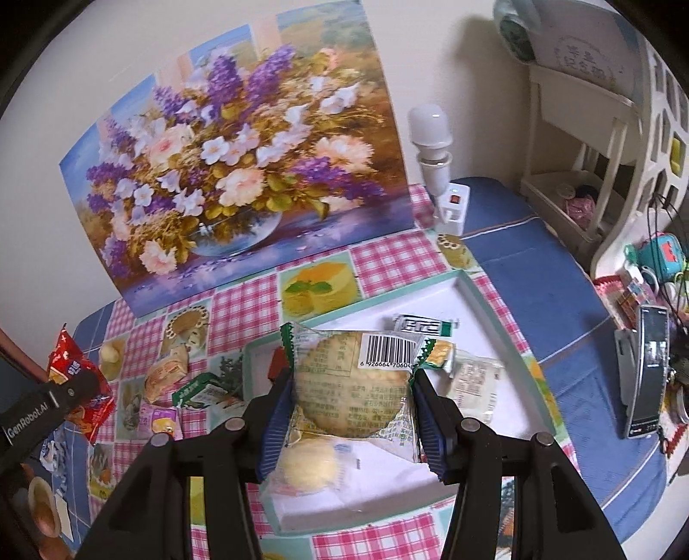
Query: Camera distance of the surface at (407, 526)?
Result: ~0.183 m.
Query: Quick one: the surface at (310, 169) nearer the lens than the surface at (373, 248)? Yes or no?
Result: Yes.
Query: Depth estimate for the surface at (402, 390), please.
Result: ~0.103 m.
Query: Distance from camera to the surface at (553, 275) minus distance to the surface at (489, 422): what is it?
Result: ~0.090 m.
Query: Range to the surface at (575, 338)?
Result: ~0.246 m.
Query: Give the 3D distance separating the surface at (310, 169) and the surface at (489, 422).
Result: ~0.382 m.
